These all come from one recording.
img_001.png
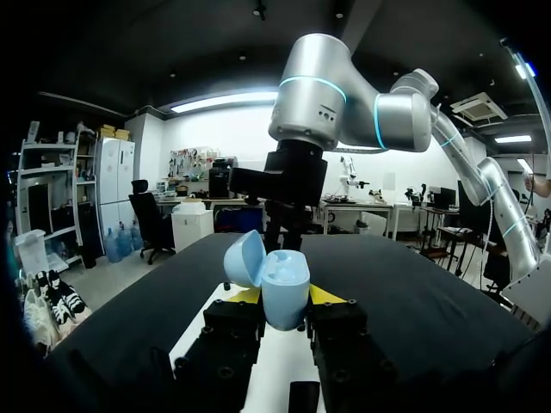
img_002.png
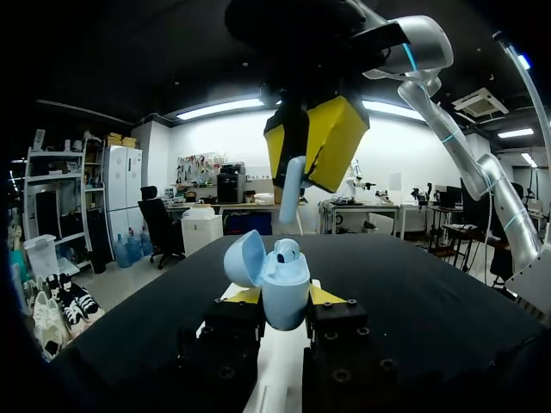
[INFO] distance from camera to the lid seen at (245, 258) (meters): 0.09
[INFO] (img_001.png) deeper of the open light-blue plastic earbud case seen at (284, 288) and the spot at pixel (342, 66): spot at pixel (342, 66)
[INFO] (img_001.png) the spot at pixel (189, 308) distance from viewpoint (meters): 0.22
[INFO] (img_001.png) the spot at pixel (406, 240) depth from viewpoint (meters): 3.00
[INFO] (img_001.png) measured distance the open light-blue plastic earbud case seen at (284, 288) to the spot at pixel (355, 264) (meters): 0.36
